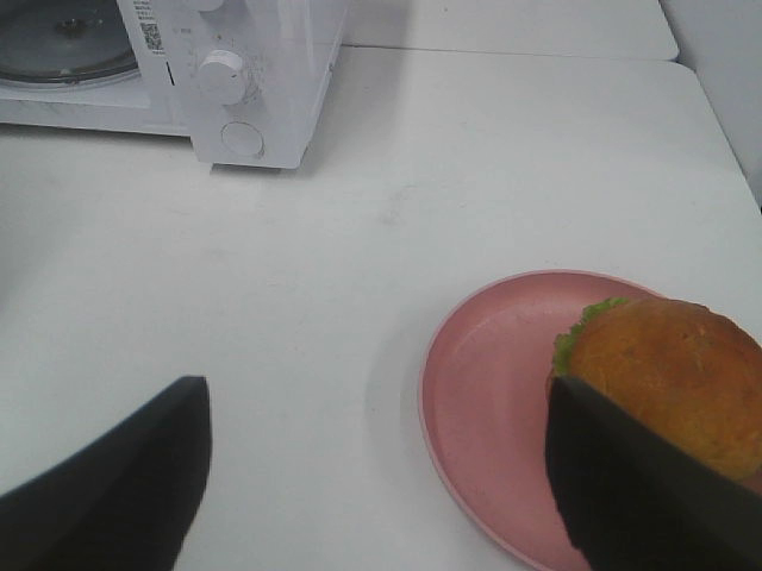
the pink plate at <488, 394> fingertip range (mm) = 272
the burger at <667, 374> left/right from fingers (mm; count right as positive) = 139
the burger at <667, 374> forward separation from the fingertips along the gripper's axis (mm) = 143
